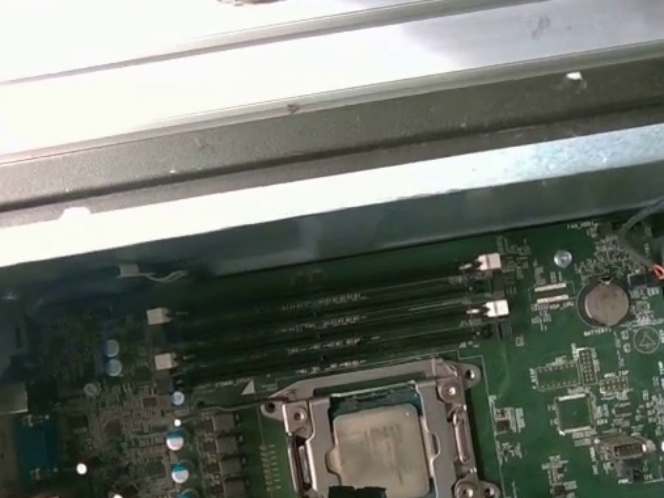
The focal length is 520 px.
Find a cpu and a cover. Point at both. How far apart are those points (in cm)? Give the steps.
Cpu: pixel (376, 443), depth ≈ 23.4 cm
Cover: pixel (301, 442), depth ≈ 23.9 cm
Offset across the image ≈ 3.4 cm
Depth offset = 23.9 - 23.4 = 0.5 cm
Distance = √(offset across the image² + depth offset²) = √(3.4² + 0.5²) = 3.4 cm
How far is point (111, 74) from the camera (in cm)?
27.1
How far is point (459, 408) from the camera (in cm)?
23.7
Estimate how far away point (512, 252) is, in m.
0.243
